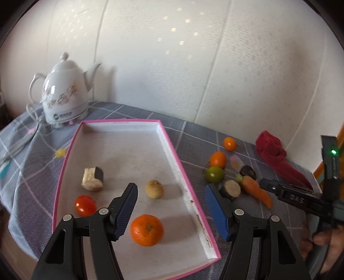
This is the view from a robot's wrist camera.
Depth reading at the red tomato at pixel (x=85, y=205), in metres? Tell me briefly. I'd say 0.13 meters.
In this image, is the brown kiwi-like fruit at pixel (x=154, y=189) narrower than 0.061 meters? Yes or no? Yes.
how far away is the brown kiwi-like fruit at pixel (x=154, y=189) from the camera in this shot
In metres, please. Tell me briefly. Roughly 0.18 meters.
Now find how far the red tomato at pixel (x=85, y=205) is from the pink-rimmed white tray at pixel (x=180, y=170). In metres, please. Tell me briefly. That's roughly 0.15 meters.
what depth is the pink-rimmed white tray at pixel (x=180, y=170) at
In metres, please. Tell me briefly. 0.21 meters from the camera.
